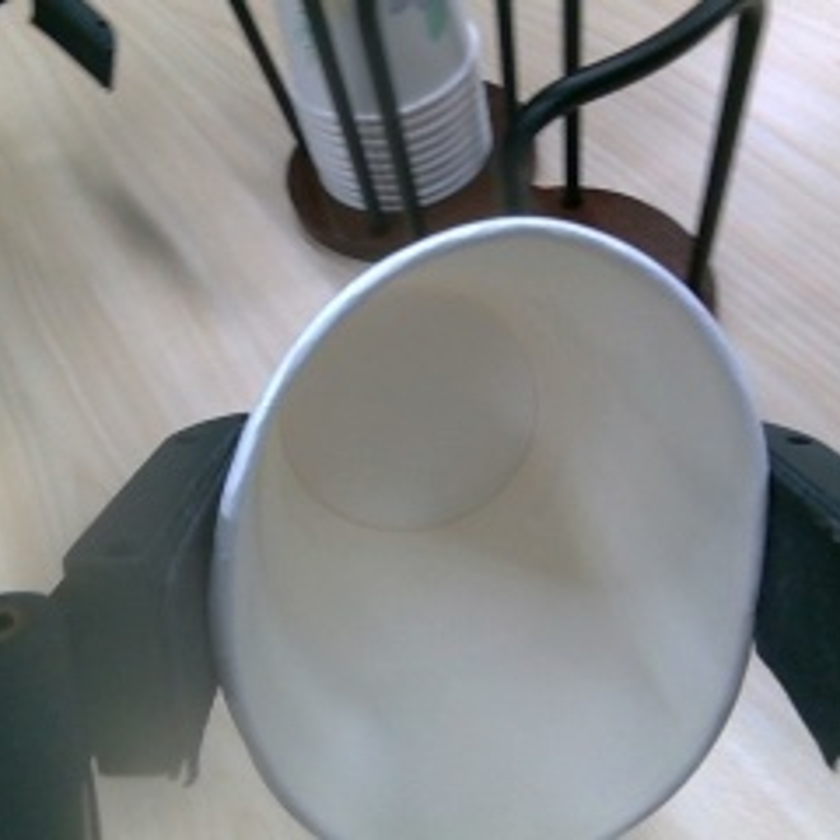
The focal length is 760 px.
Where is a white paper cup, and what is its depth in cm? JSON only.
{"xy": [488, 533], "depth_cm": 15.5}
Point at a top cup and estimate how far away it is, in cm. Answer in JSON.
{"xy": [421, 61], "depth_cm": 25.5}
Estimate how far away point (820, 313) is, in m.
0.26
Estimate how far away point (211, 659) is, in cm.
7.7
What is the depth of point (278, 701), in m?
0.08
